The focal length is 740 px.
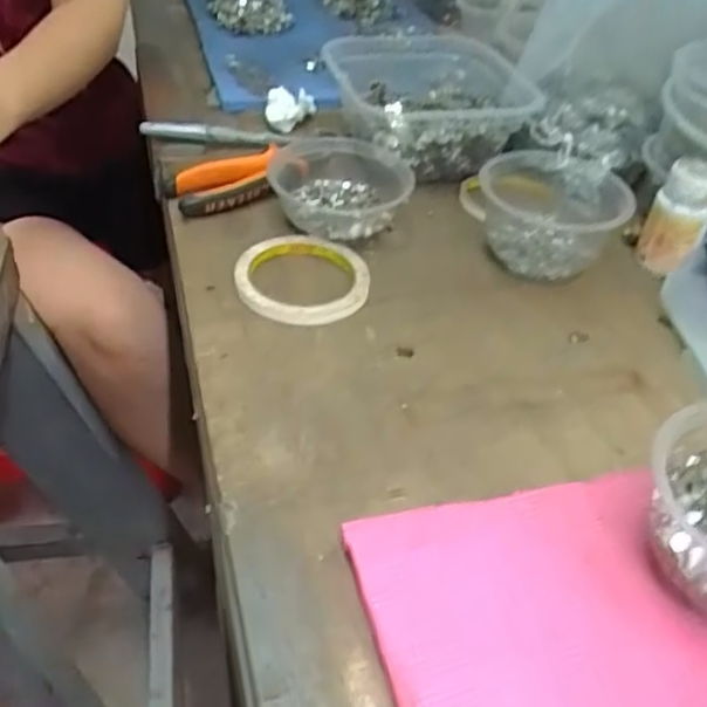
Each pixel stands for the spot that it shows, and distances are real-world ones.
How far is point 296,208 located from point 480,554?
316 millimetres

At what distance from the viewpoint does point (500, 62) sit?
0.725 meters

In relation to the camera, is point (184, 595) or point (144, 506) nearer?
point (144, 506)

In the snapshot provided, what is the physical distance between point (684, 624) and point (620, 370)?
0.199 meters

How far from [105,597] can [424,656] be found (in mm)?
869

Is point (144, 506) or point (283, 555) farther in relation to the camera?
point (144, 506)

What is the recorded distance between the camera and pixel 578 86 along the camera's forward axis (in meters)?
0.695

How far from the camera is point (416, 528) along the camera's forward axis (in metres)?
0.386

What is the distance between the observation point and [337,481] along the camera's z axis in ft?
1.361

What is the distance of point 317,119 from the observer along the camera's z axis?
28.80 inches

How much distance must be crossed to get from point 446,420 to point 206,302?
19.3 centimetres

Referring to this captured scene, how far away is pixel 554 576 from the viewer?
14.64 inches

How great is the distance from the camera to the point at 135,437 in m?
0.818

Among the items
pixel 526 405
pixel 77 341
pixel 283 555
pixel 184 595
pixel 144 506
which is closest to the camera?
pixel 283 555

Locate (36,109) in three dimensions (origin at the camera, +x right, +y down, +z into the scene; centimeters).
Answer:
(-26.8, -20.6, 62.7)

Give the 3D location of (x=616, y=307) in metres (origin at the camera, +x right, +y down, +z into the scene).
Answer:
(0.199, -0.035, 0.561)

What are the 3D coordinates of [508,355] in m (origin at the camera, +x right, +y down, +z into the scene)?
(0.106, 0.001, 0.506)

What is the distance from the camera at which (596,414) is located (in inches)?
18.70

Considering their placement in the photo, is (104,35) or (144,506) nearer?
(104,35)

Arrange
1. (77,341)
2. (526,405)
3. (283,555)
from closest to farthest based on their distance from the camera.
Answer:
(283,555), (526,405), (77,341)

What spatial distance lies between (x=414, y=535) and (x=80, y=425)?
54.5 centimetres

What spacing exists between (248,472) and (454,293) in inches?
8.89

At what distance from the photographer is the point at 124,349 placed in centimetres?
69.4
